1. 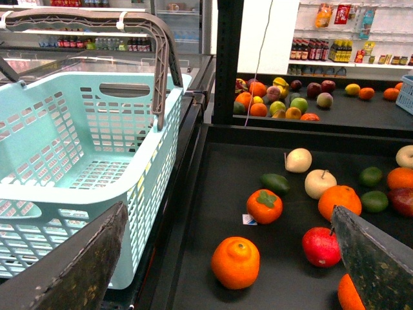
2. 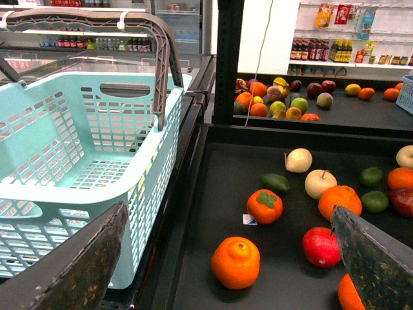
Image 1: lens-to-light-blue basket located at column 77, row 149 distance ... 21.6 inches
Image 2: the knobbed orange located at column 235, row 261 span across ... 3.6 inches
